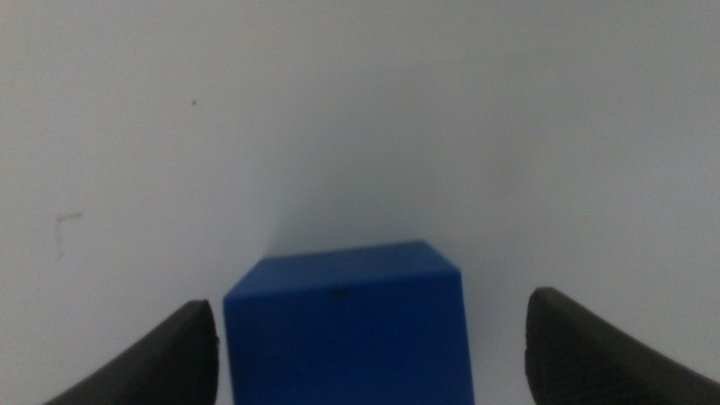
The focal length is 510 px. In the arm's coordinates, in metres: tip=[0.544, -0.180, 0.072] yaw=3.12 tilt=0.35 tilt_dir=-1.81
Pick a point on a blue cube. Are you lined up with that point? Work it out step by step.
Blue cube: pixel (345, 324)
Going straight down, the gripper lands at: (376, 334)
Error right in the picture ≈ -0.007 m
Error up in the picture ≈ 0.003 m
Picture right, in the arm's axes = (cos(yaw), sin(yaw)) = (cos(3.12), sin(3.12)) = (-1.000, 0.022)
Picture up, in the arm's axes = (-sin(yaw), cos(yaw)) = (-0.022, -1.000)
Move = error right · picture right + error up · picture up = -0.007 · (-1.000, 0.022) + 0.003 · (-0.022, -1.000) = (0.007, -0.003) m
Goal = tip + move = (0.544, -0.180) + (0.007, -0.003) = (0.551, -0.183) m
Distance to move = √(0.007² + (-0.003)²) = 0.008 m
Lined up (within 0.02 m)? 0.008 < 0.02, so yes
